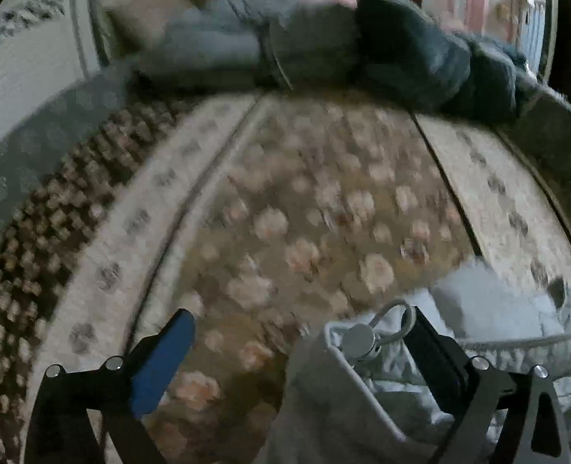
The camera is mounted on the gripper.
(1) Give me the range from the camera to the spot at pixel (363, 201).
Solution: 13.3 in
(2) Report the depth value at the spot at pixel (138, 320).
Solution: 9.8 in
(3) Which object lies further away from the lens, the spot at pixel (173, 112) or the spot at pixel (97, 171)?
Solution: The spot at pixel (173, 112)
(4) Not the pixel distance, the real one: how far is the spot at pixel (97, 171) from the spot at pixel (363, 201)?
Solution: 24.0 in
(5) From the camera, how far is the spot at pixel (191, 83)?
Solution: 28.0 in
